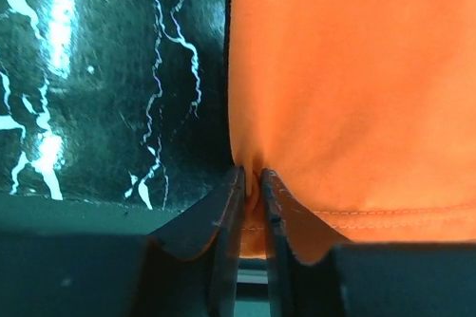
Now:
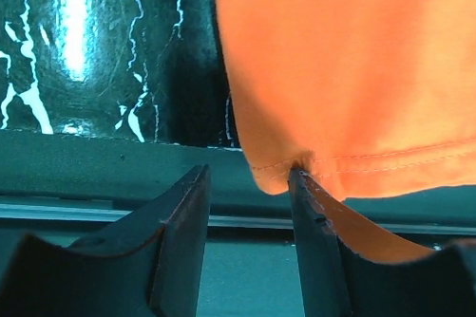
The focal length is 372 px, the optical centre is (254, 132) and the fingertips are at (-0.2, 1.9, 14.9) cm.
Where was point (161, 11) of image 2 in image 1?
[181, 91]
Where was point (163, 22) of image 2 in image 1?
[181, 101]
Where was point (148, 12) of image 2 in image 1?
[167, 91]
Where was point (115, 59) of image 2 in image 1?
[130, 133]
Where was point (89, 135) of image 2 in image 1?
[99, 201]
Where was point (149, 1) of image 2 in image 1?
[169, 81]
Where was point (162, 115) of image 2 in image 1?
[172, 186]
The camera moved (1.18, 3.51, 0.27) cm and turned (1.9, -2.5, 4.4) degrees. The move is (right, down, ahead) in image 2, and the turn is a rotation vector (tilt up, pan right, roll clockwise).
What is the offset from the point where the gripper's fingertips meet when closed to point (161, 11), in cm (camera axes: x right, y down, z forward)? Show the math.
In image 1: (181, 91)
Lens distortion: small
Corrected for the turn = (181, 91) rotated by (-1.9, 2.5, -4.4) degrees = (195, 109)
Disparity in y = 109 − 11 = 98 px
Pixels from centre = 109 − 132 = -23 px
Depth = (focal length × move down − pixels from centre × move ahead) / disparity = (372 × 3.51 − (-23) × 0.27) / 98 = (1305.72 − (-6.21)) / 98 = 1311.93 / 98 = 13.4 cm
Right of the camera = (x − centre x) × depth / focal length = (161 − 254) × 13.4 / 372 = -3.4 cm
Down from the camera = (y − centre y) × depth / focal length = (11 − 132) × 13.4 / 372 = -4.4 cm
Offset = (right, down, depth) − fingertips = (-3.4, -4.4, 13.4) − (-0.2, 1.9, 14.9) = (-3.2, -6.3, -1.5) cm
Would closing now pinch that exact spot? no
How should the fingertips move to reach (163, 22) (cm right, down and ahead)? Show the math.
In image 1: (181, 101)
Lens distortion: small
Corrected for the turn = (181, 101) rotated by (-1.9, 2.5, -4.4) degrees = (196, 119)
Disparity in y = 119 − 22 = 97 px
Pixels from centre = 119 − 132 = -13 px
Depth = (focal length × move down − pixels from centre × move ahead) / disparity = (372 × 3.51 − (-13) × 0.27) / 97 = (1305.72 − (-3.51)) / 97 = 1309.23 / 97 = 13.5 cm
Right of the camera = (x − centre x) × depth / focal length = (163 − 254) × 13.5 / 372 = -3.3 cm
Down from the camera = (y − centre y) × depth / focal length = (22 − 132) × 13.5 / 372 = -4.0 cm
Offset = (right, down, depth) − fingertips = (-3.3, -4.0, 13.5) − (-0.2, 1.9, 14.9) = (-3.1, -5.9, -1.4) cm
Would closing now pinch that exact spot? no
